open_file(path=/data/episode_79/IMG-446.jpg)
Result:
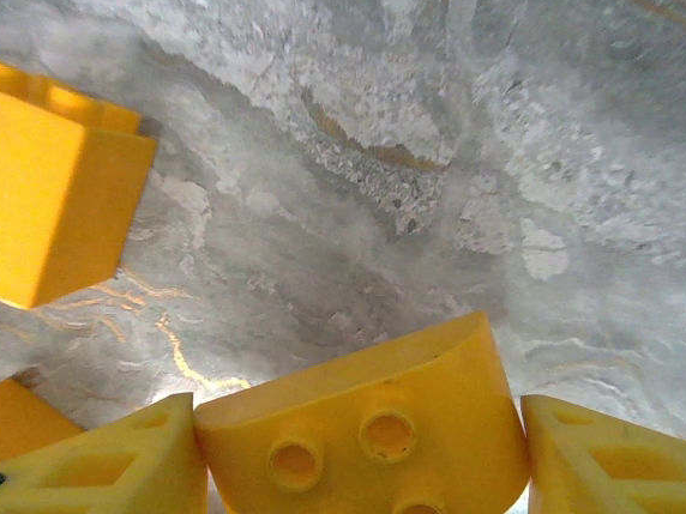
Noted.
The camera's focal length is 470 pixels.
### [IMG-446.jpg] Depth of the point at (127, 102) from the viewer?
Roughly 11.7 cm

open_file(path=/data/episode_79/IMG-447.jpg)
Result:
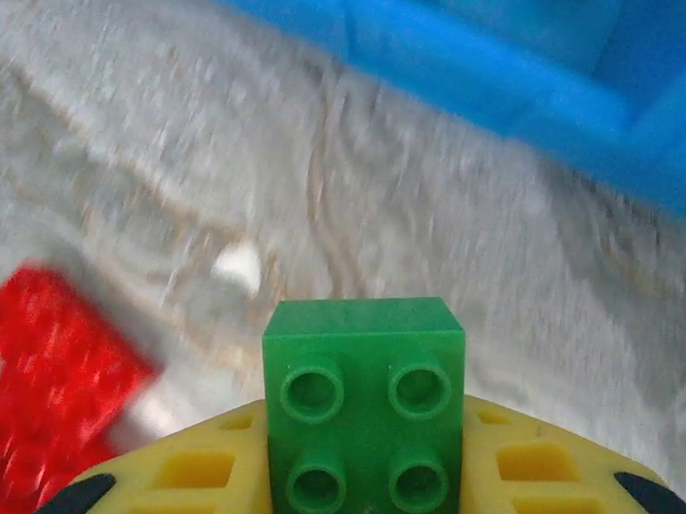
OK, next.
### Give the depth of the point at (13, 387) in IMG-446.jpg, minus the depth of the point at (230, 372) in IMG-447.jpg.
-6.3 cm

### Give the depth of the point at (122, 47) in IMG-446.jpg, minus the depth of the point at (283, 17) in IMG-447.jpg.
-5.2 cm

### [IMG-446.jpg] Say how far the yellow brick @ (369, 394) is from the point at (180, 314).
Roughly 6.7 cm

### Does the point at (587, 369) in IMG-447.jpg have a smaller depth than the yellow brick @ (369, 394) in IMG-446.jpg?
Nope

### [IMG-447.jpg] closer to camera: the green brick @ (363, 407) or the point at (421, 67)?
The green brick @ (363, 407)

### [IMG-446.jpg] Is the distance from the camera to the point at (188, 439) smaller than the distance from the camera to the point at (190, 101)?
Yep

